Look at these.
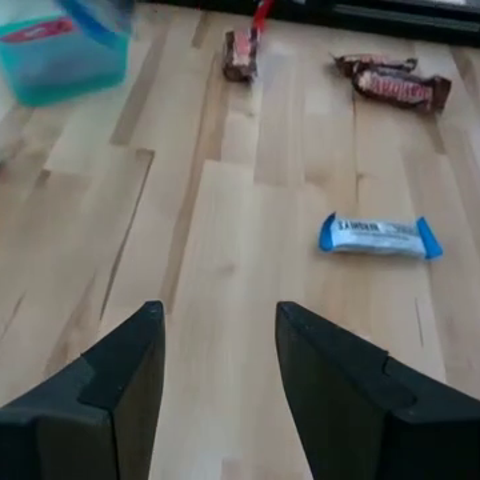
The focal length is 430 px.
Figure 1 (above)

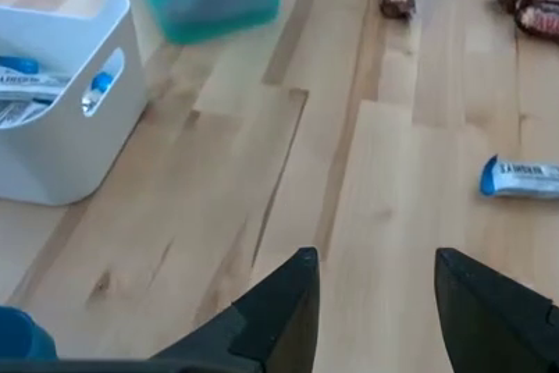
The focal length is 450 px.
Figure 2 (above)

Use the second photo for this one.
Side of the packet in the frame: right.
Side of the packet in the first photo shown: right.
